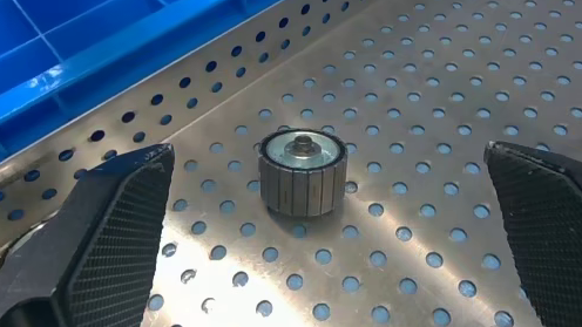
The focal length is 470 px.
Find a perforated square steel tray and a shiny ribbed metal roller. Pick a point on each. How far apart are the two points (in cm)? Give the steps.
Perforated square steel tray: at (501, 19), depth ≈ 29.6 cm
Shiny ribbed metal roller: at (300, 162), depth ≈ 20.0 cm
Difference across the image ≈ 15.5 cm
Depth difference = 29.6 - 20.0 = 9.6 cm
Total distance = √(difference across the image² + depth difference²) = √(15.5² + 9.6²) = 18.2 cm
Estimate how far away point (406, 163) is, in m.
0.23
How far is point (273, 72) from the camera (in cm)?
27.6
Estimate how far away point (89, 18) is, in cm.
26.4
